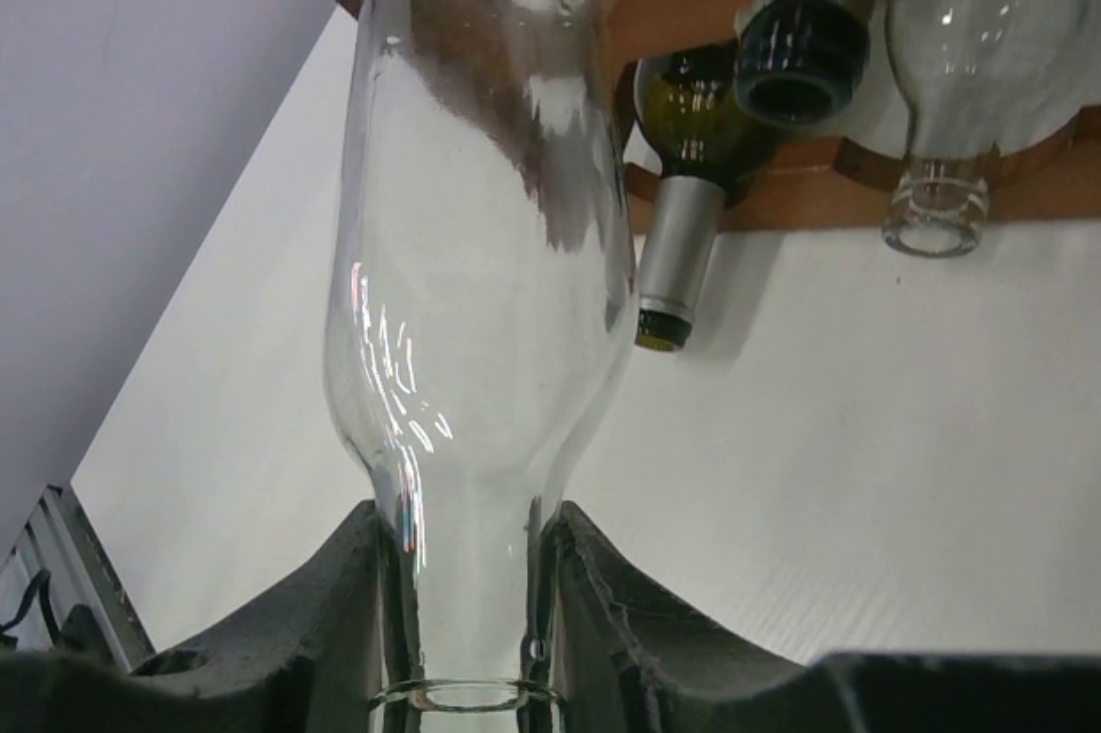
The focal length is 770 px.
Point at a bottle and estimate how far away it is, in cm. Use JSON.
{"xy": [805, 36], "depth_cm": 16.9}
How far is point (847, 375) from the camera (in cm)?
29.0
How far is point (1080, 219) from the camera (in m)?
0.256
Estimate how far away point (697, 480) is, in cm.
31.6
